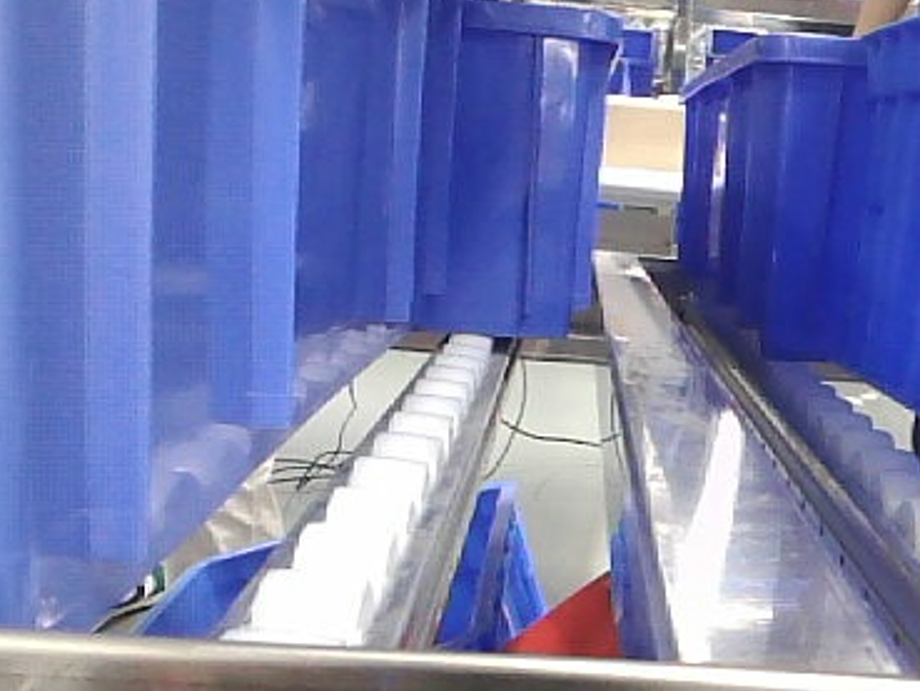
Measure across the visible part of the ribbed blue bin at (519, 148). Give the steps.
Physical size ≈ 17.7 cm
Endpoints: (500, 333), (535, 6)
Size in pixels = √((535 − 500)² + (333 − 6)²) = 329 px
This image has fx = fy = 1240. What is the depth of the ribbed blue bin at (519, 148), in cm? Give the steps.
Distance from the camera = focal length × physical size / size in pixels = 1240 × 17.7 / 329 = 66.7 cm
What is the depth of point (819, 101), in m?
0.68
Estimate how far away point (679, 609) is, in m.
0.30
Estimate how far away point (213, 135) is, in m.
0.30
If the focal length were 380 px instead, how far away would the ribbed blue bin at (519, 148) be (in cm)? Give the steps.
Distance from the camera = focal length × physical size / size in pixels = 380 × 17.7 / 329 = 20.4 cm
